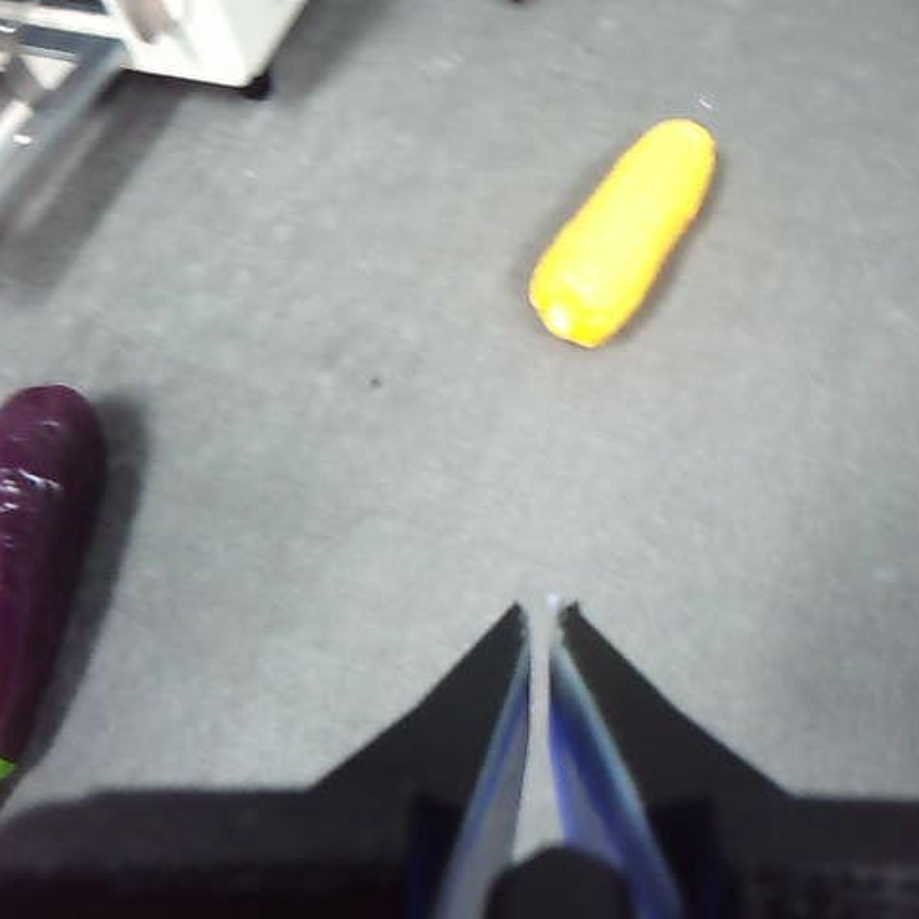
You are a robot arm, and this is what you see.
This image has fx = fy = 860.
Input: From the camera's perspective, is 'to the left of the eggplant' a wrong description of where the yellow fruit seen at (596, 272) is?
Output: yes
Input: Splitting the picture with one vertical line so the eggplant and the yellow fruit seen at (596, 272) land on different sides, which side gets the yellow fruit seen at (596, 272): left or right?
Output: right
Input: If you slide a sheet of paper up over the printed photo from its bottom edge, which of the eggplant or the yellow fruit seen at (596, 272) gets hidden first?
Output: the eggplant
